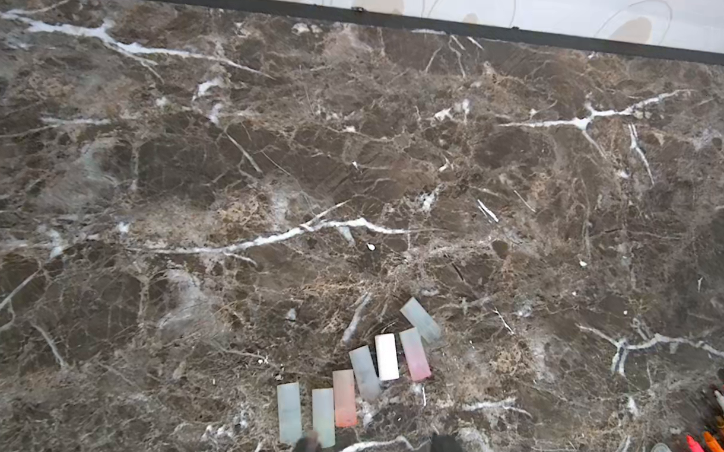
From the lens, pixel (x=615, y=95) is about 0.451 m away.
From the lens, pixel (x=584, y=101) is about 0.437 m away.
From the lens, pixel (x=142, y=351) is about 0.280 m away.
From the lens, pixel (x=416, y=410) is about 0.303 m away.
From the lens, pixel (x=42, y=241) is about 0.290 m away.
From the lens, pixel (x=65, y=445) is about 0.256 m away.
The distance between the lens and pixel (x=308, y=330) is 0.306 m.
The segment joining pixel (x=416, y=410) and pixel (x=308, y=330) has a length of 0.101 m.
